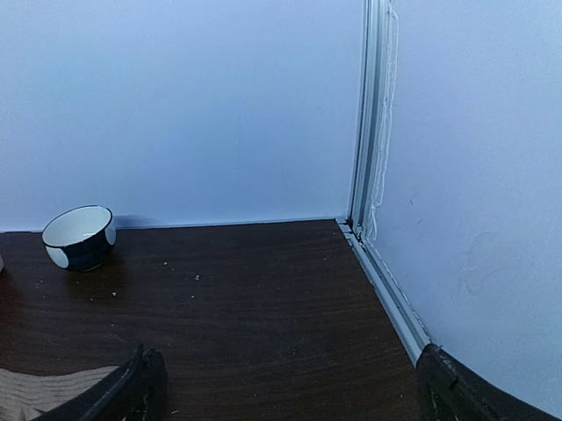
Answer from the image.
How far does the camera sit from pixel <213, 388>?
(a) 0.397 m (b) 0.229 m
(b)
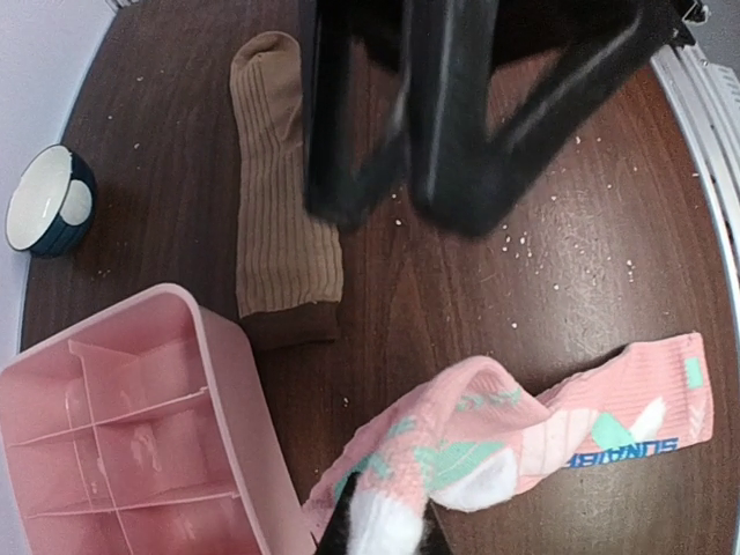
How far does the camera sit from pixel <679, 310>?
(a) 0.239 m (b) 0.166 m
(a)
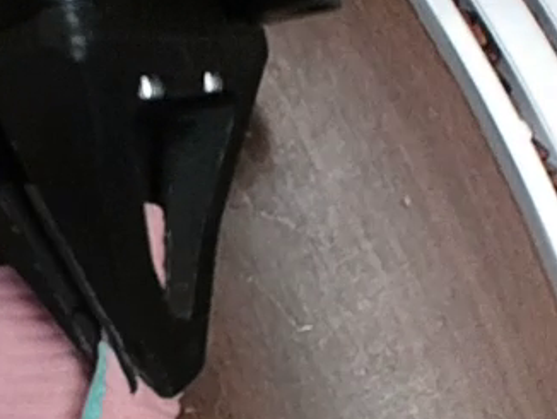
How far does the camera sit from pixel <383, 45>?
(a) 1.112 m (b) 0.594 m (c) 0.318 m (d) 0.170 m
(d)
